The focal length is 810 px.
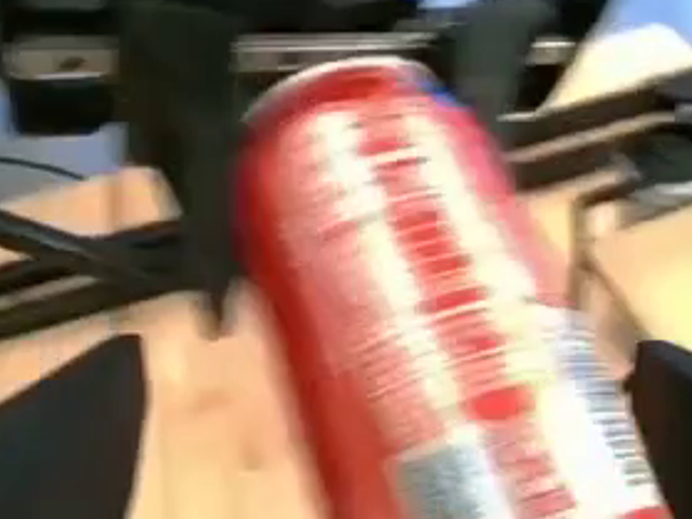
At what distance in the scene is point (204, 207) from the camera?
0.196 m

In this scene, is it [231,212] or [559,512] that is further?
[231,212]

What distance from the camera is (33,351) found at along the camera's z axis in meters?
0.639

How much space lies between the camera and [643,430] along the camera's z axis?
0.105 metres

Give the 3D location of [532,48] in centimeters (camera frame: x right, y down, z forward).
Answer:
(6.0, -6.8, 25.8)

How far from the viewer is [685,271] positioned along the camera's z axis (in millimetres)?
398

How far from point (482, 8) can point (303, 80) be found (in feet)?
0.227

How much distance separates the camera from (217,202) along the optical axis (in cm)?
19.3

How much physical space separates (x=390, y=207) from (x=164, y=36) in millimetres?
74

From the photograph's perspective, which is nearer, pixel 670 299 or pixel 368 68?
pixel 368 68

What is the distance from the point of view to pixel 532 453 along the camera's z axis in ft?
0.458

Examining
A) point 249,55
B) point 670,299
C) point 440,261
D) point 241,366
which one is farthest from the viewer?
point 241,366

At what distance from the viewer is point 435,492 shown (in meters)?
0.140

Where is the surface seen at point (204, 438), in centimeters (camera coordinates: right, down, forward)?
(-9.7, 12.2, 55.5)

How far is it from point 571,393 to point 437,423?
25 mm

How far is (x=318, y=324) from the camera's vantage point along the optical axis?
163 millimetres

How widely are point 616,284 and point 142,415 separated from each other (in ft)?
1.101
